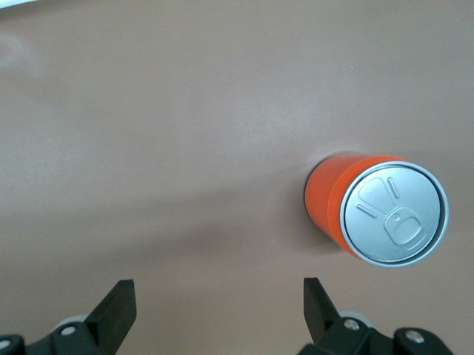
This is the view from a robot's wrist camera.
[request] My fingers vs the orange can: how far apart, left to right?
[reply] It's 22.6 centimeters right.
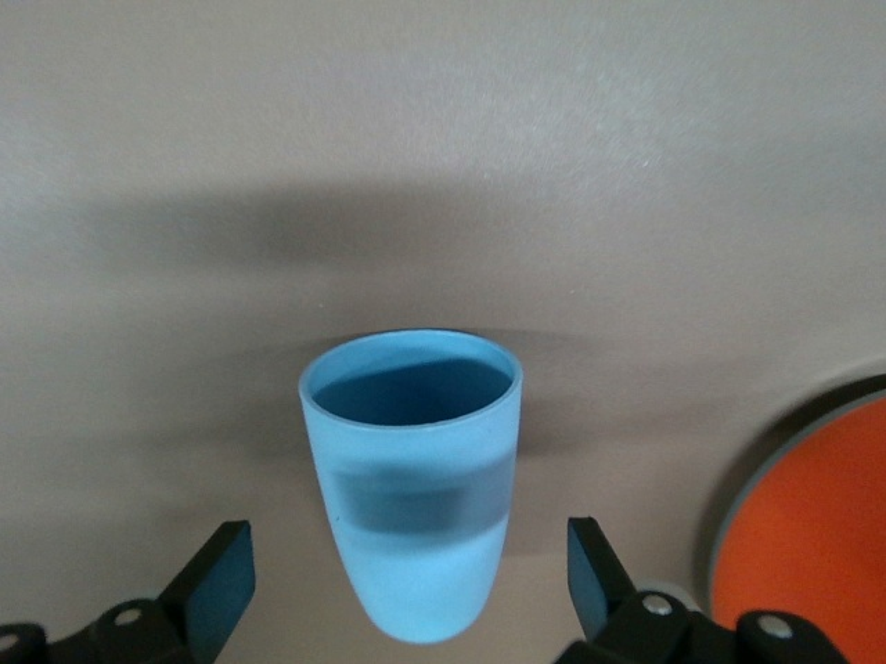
[request] My fingers vs the cup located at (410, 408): how far apart, left to right?
[reply] It's 0.4 centimeters left.
